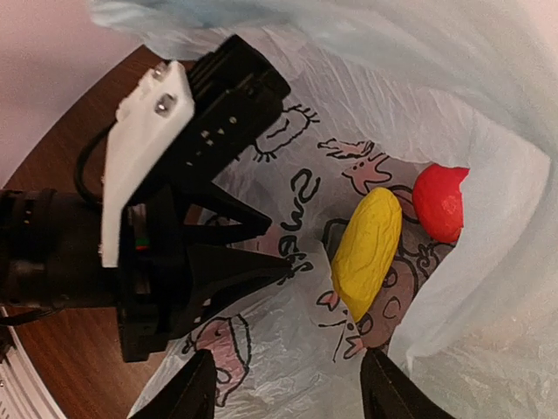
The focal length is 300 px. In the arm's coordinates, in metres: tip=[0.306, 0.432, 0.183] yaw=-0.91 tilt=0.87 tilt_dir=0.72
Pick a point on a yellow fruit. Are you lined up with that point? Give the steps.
Yellow fruit: at (363, 259)
Spot straight below the gripper: (297, 356)
Error right in the image ≈ 0.052 m
Error up in the image ≈ 0.071 m
Image right, in the arm's axes = (cos(yaw), sin(yaw)) = (cos(-0.91), sin(-0.91)) = (0.614, -0.790)
Image up, in the arm's axes = (-sin(yaw), cos(yaw)) = (0.790, 0.614)
Move = error right × image right + error up × image up = 0.052 × (0.614, -0.790) + 0.071 × (0.790, 0.614) = (0.088, 0.003) m
New position = tip + move = (0.306, 0.432) + (0.088, 0.003) = (0.394, 0.435) m
Distance to move = √(0.088² + 0.003²) = 0.088 m
Lined up (within 0.02 m)? 0.088 ≥ 0.02, so no
